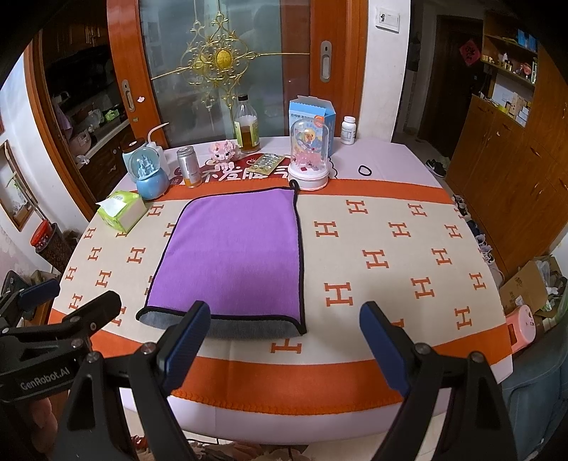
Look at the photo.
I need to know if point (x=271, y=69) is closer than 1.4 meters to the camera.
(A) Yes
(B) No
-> A
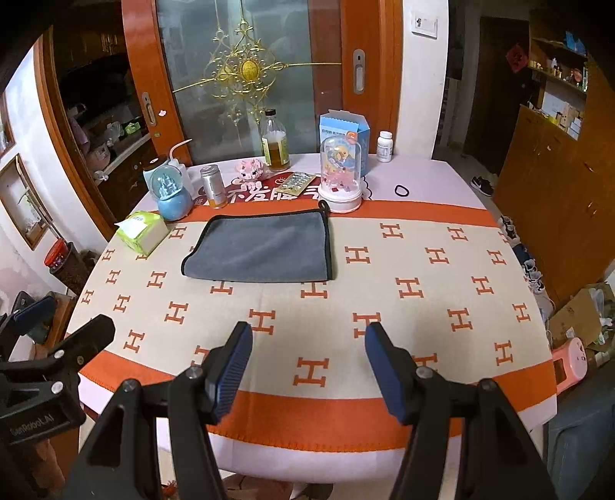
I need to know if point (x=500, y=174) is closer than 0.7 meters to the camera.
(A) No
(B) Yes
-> A
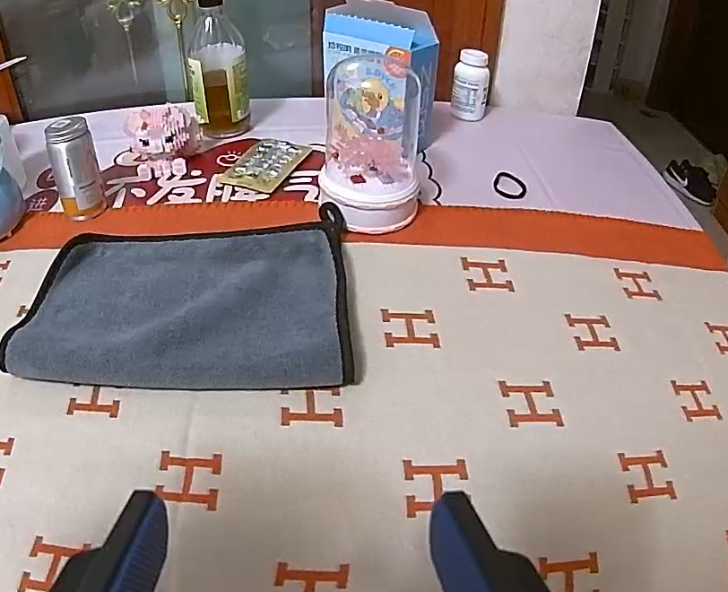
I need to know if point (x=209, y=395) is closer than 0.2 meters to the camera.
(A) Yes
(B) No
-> B
